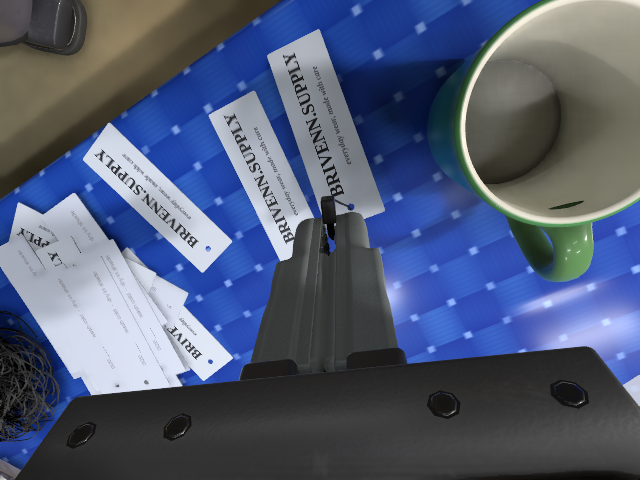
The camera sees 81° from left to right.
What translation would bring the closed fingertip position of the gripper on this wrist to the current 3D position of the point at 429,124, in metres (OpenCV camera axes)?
(0.055, -0.067, 0.058)

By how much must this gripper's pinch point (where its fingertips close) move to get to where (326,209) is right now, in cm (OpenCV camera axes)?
(-0.4, -1.4, -1.2)

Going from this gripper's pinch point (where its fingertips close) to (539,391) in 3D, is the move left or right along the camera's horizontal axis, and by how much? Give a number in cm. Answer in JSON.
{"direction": "right", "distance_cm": 2.6}

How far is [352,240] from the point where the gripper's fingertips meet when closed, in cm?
2.8

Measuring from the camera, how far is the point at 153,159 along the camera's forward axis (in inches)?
10.13

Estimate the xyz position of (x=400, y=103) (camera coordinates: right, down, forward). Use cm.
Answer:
(4.8, -8.2, 22.6)

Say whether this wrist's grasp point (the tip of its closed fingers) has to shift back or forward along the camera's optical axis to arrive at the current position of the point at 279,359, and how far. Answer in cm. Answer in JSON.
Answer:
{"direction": "back", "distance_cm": 6.9}

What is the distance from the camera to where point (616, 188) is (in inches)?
5.69

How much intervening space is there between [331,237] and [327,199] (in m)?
0.016

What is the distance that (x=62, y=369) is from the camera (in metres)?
0.317

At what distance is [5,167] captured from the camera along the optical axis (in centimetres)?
68.0

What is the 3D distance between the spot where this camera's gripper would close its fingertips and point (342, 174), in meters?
0.074

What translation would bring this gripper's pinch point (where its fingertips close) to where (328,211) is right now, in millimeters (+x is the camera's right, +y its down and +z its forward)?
(-3, -13, -12)

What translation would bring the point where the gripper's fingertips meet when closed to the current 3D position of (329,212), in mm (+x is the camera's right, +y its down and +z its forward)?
(-3, -13, -12)

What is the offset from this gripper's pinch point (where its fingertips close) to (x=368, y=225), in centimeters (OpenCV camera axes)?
(2.6, -1.2, 9.5)

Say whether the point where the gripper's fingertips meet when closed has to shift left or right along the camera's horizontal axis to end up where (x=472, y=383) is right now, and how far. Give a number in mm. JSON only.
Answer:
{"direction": "right", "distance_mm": 18}

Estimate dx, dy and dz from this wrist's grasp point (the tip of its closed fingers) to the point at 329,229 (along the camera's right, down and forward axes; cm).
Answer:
(-0.3, -0.6, -0.7)

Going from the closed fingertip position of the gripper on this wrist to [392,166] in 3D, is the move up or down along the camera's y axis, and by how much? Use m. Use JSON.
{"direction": "up", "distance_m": 0.049}
